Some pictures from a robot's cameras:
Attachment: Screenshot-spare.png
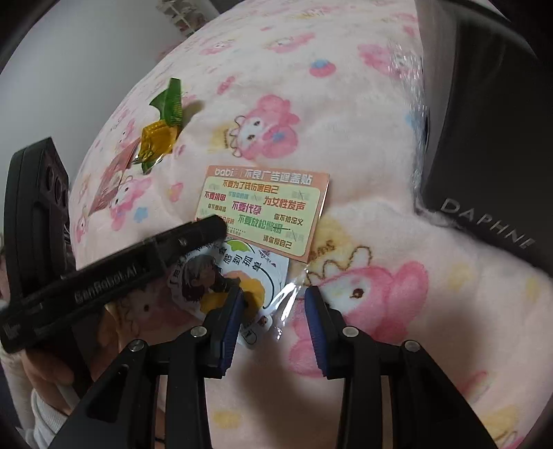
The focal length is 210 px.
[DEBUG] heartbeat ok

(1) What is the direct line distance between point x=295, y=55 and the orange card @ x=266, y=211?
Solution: 0.207 m
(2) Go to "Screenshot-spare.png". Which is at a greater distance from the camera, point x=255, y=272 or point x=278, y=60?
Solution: point x=278, y=60
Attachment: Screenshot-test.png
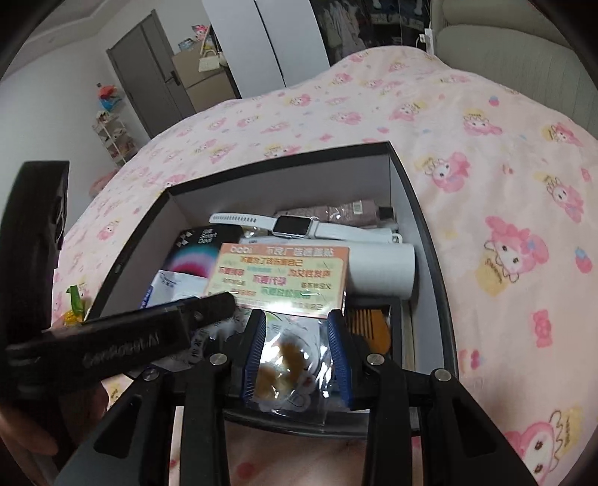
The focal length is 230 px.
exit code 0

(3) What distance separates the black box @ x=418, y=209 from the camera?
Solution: 0.135 m
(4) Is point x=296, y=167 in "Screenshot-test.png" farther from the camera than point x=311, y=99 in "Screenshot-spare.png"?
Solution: yep
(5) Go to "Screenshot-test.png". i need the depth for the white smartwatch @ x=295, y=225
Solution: 0.239 m
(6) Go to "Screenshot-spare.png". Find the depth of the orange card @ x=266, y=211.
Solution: 0.135 m
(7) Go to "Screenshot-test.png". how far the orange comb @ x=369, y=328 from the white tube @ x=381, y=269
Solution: 0.041 m
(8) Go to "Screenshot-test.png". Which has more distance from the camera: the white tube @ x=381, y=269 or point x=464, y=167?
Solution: point x=464, y=167
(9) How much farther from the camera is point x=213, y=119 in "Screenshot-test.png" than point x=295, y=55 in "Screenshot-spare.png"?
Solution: 0.607 m
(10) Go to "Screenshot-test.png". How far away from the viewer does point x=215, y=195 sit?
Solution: 0.278 m
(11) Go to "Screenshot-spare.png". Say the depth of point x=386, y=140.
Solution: 0.115 m
